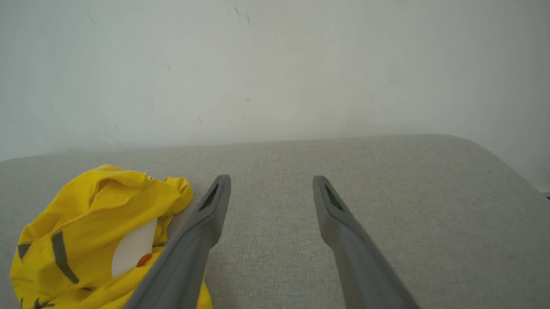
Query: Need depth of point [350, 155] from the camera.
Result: About 351 millimetres.
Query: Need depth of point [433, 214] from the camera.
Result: About 246 millimetres.
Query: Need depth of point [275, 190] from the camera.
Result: About 289 millimetres.
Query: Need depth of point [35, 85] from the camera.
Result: About 477 millimetres.
